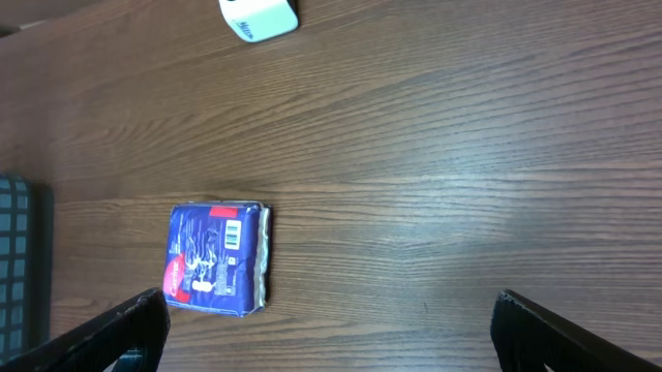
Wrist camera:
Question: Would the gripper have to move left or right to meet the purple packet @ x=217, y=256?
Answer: Left, as far as I can tell.

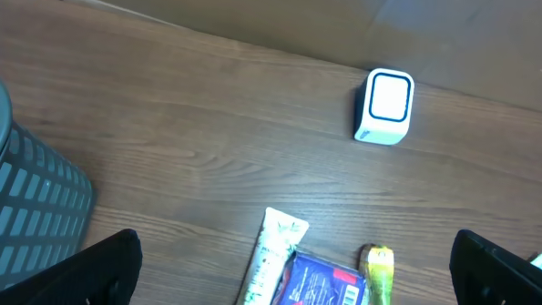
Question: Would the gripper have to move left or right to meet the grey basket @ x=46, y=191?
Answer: Left, as far as I can tell.

